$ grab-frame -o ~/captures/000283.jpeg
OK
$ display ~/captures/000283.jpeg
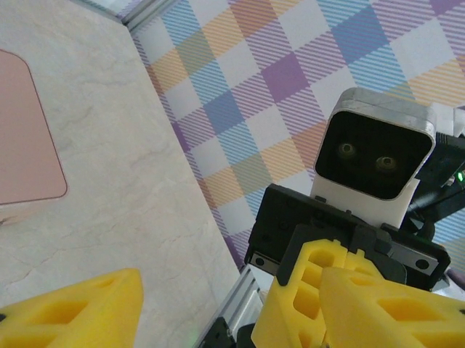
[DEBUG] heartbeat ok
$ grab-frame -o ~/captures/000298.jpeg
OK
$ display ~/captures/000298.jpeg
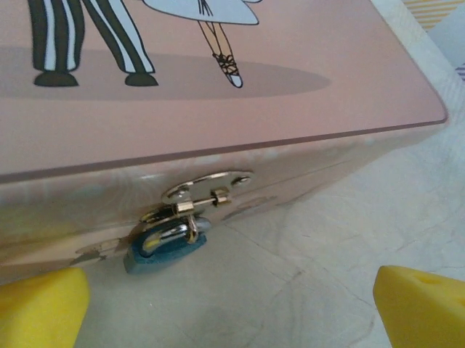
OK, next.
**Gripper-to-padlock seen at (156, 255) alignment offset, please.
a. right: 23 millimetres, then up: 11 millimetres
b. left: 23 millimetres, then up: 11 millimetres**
b.

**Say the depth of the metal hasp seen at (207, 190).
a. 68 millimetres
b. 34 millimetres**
a.

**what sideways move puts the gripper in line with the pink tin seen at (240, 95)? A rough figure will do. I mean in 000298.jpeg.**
Right: 2 millimetres.

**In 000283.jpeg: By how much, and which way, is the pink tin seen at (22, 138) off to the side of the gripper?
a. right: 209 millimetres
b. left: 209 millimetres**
b.

